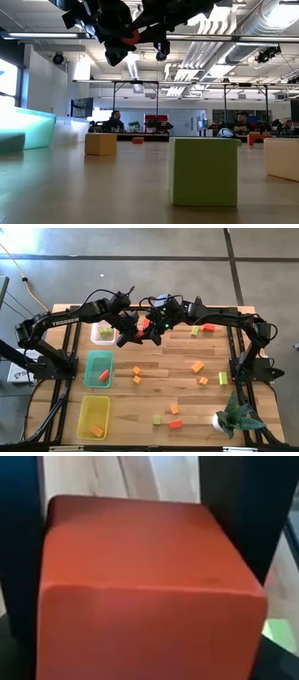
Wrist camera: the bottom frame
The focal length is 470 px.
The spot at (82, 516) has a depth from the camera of 3 inches.
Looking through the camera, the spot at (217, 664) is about 3 inches away.
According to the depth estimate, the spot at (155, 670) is 3 inches from the camera.
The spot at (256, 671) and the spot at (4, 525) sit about 2 inches from each other.
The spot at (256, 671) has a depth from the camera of 3 inches.
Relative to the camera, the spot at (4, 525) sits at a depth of 3 inches.
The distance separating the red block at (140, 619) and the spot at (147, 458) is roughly 19 inches.
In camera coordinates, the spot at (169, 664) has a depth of 3 inches.
